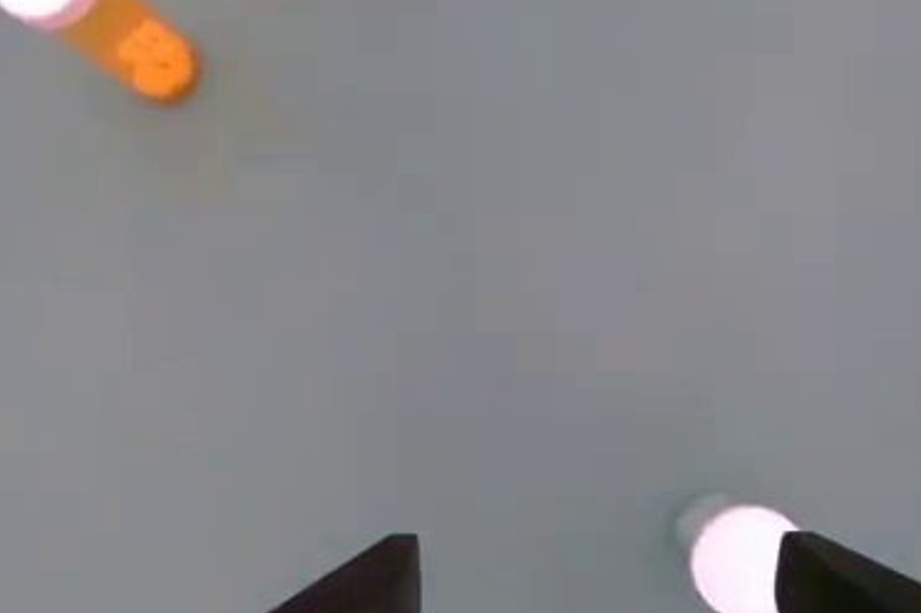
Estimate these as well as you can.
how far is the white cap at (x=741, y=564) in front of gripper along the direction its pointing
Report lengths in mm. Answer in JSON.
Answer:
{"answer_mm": 59}
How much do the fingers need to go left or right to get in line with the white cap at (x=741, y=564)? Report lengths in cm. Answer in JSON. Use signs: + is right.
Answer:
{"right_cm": 3.8}
